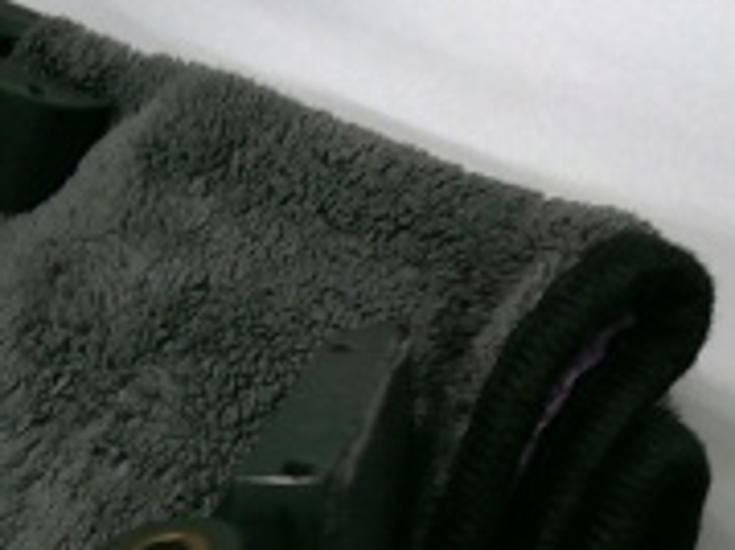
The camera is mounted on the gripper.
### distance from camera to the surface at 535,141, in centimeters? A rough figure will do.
15cm

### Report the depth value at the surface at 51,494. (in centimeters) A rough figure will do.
11cm

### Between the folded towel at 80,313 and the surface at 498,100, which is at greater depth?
The surface at 498,100

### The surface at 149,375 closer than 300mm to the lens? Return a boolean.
True

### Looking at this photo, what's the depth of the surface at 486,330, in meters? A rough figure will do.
0.09m

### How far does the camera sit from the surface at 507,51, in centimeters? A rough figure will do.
16cm

